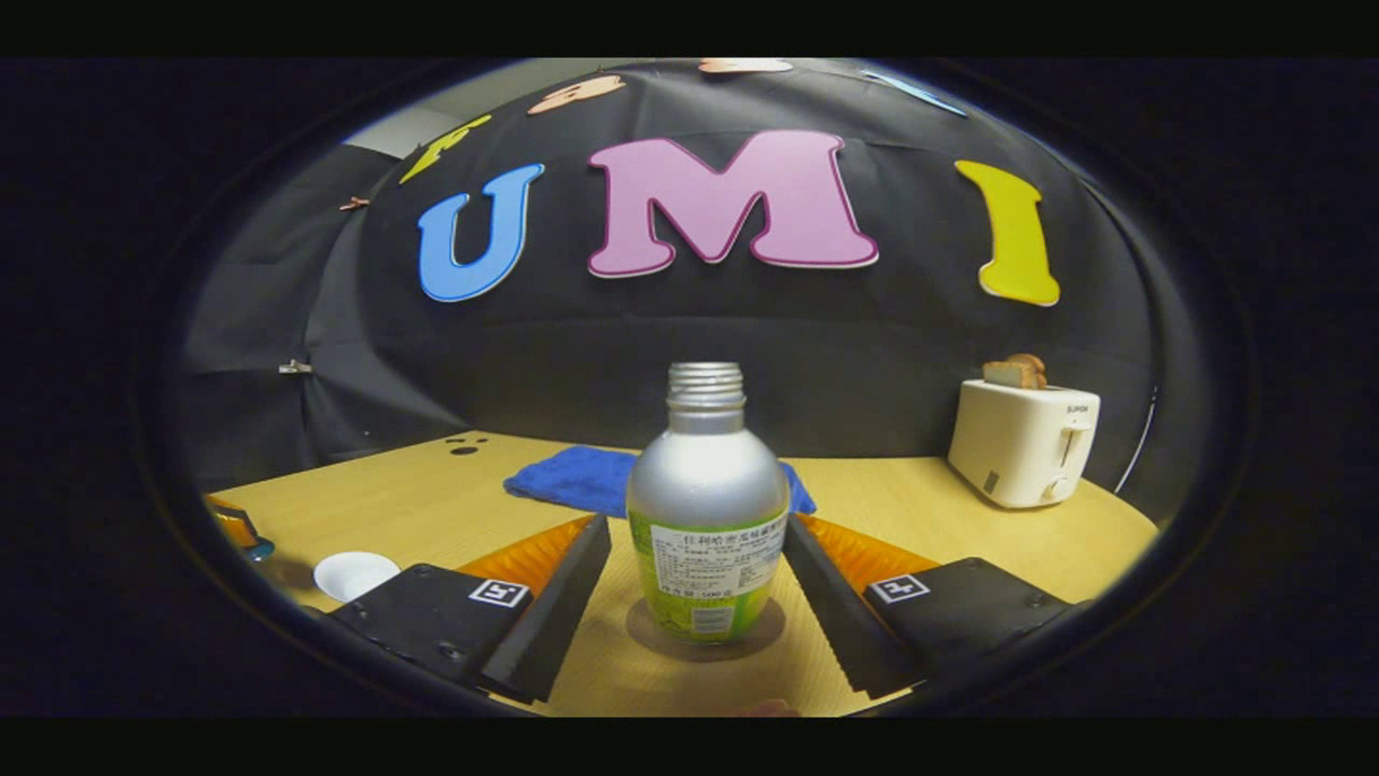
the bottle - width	6.3cm
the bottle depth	12.3cm
